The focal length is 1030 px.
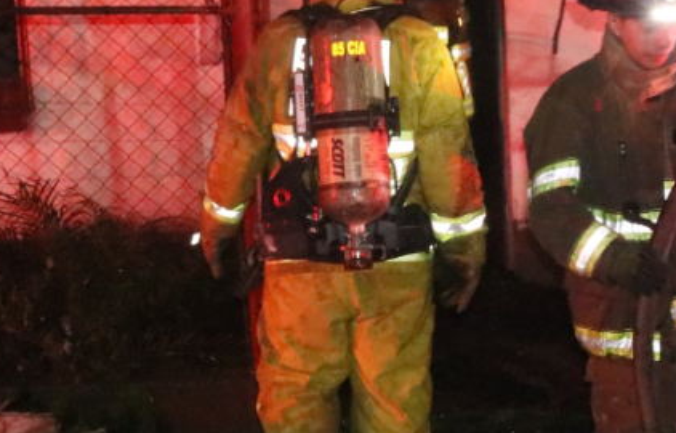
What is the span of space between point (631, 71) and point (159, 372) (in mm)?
2672

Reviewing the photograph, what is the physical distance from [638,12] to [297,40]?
111 cm

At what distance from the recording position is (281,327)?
11.3 feet

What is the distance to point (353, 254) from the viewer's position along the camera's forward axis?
3.19 m

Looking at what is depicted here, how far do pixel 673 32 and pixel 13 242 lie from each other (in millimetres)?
4012

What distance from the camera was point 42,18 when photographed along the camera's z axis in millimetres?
6384

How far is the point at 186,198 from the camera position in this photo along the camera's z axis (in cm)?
652

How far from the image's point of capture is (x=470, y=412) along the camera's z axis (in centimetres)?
464

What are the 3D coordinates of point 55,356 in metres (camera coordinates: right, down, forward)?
(-1.36, 0.68, 5.04)

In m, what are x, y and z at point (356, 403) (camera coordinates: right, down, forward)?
(0.06, 0.64, 3.55)

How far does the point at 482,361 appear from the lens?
527 centimetres

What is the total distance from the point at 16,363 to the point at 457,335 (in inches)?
91.2

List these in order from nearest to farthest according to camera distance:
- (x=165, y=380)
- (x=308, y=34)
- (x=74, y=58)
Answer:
(x=308, y=34), (x=165, y=380), (x=74, y=58)

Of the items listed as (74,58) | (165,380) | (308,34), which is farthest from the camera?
(74,58)

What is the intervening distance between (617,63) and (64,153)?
4029mm

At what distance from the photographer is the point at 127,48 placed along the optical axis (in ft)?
21.1

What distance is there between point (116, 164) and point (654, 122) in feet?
12.8

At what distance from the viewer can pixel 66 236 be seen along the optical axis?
551cm

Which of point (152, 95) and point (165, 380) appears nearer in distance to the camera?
point (165, 380)

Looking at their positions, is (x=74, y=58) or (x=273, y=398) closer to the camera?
(x=273, y=398)

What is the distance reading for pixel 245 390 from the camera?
15.7 feet

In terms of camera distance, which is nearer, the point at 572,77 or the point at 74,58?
the point at 572,77

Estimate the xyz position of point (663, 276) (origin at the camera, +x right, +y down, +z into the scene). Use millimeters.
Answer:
(1004, 185, 3148)
